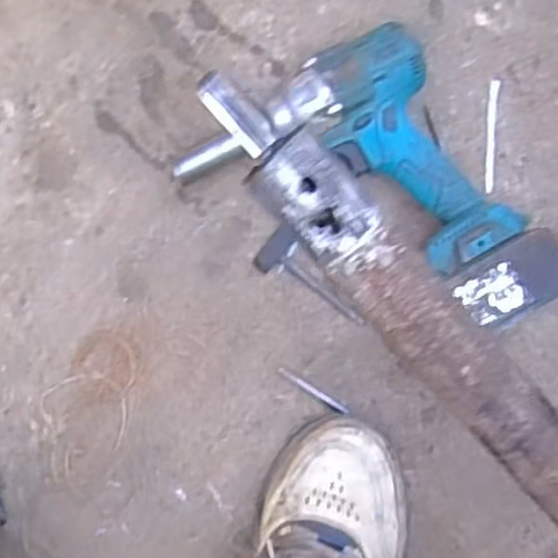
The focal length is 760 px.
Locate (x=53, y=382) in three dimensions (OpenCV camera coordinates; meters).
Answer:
(-0.177, 0.081, 0.581)

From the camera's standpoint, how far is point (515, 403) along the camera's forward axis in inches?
9.44

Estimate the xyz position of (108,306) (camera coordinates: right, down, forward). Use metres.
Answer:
(-0.135, 0.022, 0.592)

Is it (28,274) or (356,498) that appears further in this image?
(28,274)

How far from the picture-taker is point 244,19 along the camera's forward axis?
24.76 inches

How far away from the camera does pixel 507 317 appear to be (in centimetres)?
53.8

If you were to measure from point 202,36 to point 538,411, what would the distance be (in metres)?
0.47

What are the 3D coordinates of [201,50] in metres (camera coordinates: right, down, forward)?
(-0.063, -0.183, 0.623)

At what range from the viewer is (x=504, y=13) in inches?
25.89

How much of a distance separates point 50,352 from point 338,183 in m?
0.42

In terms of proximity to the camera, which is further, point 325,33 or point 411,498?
point 325,33

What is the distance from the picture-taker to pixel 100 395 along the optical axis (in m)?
0.58

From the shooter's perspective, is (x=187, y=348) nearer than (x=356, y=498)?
No

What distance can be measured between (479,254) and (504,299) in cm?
3.5

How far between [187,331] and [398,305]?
1.244 feet

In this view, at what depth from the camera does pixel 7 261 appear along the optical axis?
1.915ft

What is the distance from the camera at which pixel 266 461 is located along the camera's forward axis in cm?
57.9

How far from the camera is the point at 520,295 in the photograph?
1.766ft

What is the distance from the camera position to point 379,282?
0.23 m

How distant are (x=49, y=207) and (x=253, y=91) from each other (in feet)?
0.62

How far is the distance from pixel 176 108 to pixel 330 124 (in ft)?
0.42
